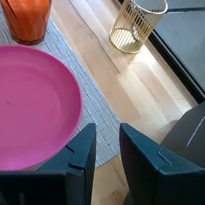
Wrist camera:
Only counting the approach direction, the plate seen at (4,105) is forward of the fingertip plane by 0.153 m.
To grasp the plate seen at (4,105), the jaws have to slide left.
